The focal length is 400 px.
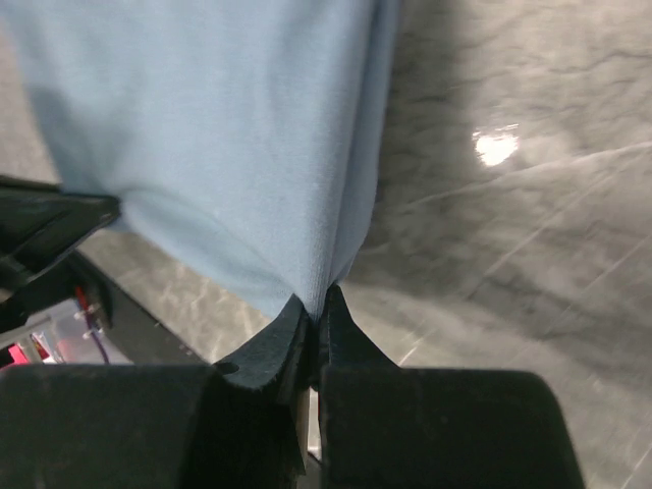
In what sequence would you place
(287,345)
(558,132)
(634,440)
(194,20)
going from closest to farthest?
(287,345) → (558,132) → (634,440) → (194,20)

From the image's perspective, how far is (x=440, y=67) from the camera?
124 mm

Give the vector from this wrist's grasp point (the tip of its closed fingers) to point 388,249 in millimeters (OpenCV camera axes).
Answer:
(28, -16, 18)

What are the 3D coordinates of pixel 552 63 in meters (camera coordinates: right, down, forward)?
(0.058, -0.048, 0.106)

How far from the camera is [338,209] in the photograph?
0.469 feet

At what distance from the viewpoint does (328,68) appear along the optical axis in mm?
134

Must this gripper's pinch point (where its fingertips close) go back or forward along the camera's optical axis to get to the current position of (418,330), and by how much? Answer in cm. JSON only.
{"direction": "forward", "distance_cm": 2.5}

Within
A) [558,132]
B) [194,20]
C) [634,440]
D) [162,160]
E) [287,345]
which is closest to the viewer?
[287,345]

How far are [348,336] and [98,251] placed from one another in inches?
16.44

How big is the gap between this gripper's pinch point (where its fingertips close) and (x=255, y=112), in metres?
0.085

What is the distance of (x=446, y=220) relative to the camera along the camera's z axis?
0.144m

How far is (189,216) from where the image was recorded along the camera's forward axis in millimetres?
248

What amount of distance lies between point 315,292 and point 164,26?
162mm

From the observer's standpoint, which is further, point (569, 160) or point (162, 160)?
point (162, 160)

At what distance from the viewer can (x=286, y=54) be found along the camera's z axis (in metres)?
0.150

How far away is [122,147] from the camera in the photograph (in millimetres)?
270

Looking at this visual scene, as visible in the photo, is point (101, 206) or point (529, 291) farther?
point (101, 206)

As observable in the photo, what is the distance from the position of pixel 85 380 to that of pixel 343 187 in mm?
117

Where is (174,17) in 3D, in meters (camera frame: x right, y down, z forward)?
(-0.077, -0.108, 0.191)

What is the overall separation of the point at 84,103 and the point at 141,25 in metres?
0.100

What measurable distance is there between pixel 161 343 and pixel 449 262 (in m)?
0.345

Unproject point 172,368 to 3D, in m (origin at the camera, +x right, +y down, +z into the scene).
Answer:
(-0.014, 0.011, 0.034)

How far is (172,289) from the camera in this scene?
334 millimetres

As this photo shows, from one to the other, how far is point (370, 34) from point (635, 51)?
7.2 cm

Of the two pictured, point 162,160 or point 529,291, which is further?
point 162,160

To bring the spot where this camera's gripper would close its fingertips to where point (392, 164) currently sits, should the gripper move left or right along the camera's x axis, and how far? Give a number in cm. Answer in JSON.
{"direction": "right", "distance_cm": 2.7}

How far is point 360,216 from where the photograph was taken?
0.151 meters
